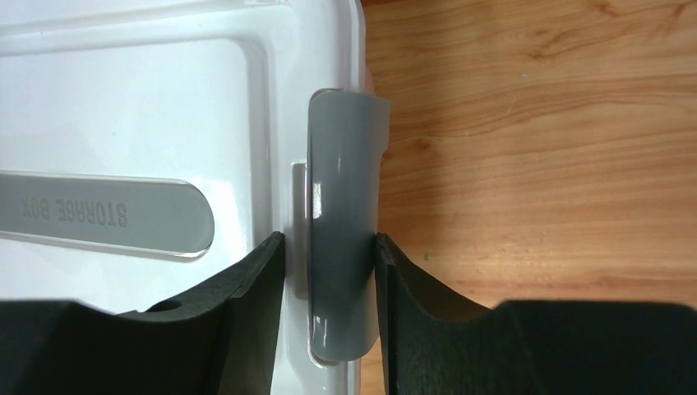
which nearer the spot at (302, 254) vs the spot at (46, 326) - the spot at (46, 326)
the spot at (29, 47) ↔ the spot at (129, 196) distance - 8.6 cm
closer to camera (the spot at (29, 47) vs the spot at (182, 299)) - the spot at (182, 299)
